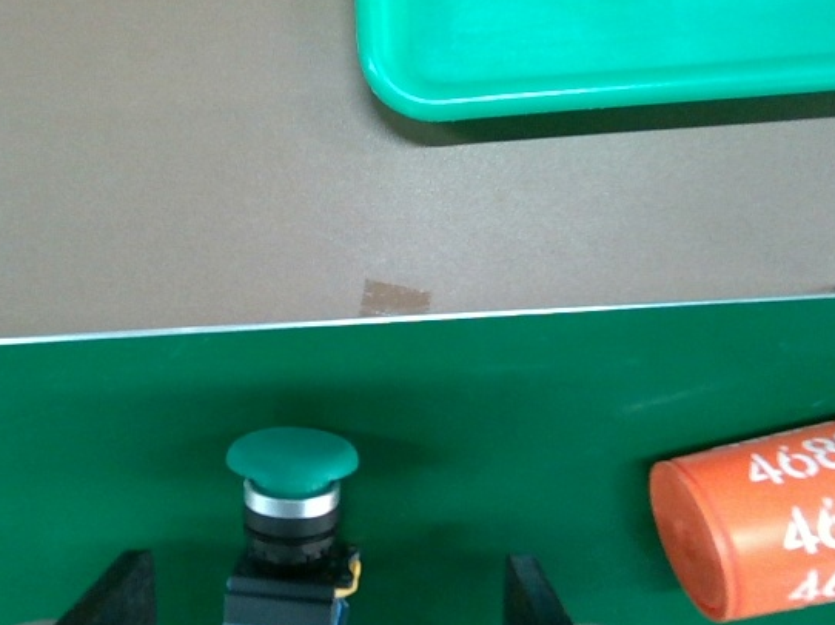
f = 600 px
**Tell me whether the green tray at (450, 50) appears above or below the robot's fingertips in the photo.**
above

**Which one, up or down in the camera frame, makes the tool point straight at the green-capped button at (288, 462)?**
up

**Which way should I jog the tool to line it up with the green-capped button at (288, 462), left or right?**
left

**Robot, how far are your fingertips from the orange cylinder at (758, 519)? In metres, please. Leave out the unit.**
0.117

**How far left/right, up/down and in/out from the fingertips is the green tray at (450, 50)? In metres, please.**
right 0.044; up 0.175; forward 0.104

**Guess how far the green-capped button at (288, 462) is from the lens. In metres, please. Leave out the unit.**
0.179

